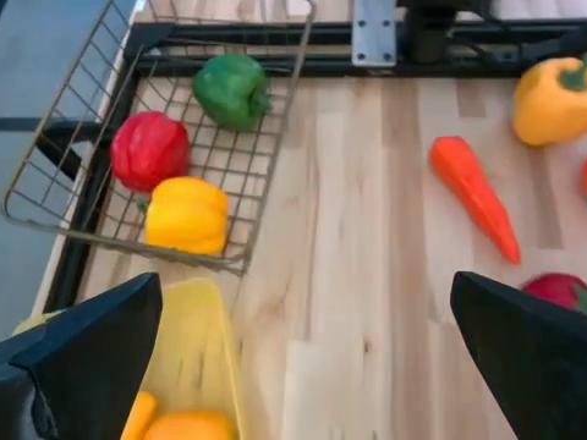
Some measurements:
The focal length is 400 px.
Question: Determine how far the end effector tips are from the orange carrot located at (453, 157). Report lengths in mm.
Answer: 349 mm

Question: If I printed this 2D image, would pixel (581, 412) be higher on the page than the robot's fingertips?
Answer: No

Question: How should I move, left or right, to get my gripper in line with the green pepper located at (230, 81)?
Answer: Left

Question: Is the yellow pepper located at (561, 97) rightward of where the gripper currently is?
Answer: Yes

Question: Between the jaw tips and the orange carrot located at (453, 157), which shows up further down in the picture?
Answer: The jaw tips

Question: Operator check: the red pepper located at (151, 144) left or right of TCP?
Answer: Left

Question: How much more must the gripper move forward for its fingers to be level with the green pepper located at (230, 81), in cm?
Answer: 35 cm

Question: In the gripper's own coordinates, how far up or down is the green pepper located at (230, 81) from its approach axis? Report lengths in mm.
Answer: 55 mm up

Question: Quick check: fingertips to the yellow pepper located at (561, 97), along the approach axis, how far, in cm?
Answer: 29 cm

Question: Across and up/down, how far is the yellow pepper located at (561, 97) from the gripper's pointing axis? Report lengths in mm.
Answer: 263 mm right / 42 mm up

